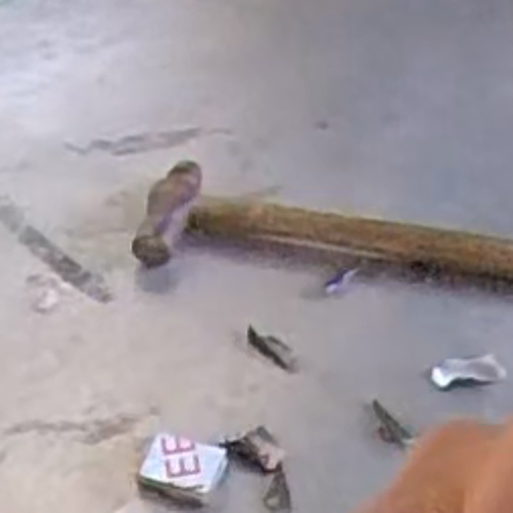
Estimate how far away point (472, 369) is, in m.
0.580
